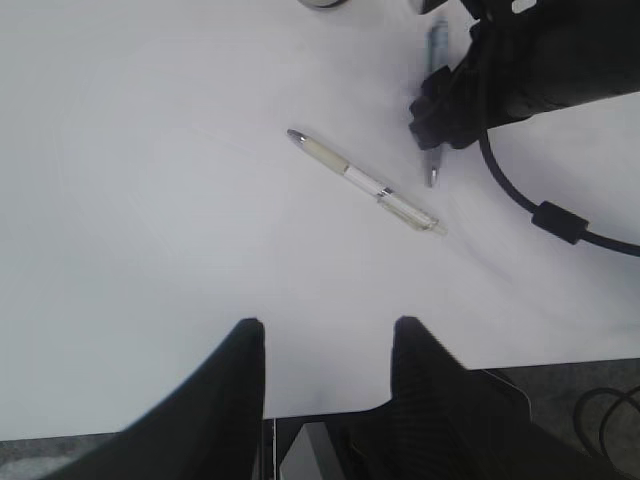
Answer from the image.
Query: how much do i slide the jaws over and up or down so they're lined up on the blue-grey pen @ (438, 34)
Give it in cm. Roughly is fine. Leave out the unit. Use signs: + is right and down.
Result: (9, -7)
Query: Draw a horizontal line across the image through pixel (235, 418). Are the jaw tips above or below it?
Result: above
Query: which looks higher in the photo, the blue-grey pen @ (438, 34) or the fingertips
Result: the blue-grey pen @ (438, 34)
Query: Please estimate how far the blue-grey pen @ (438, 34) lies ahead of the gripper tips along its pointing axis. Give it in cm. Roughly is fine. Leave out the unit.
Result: 34
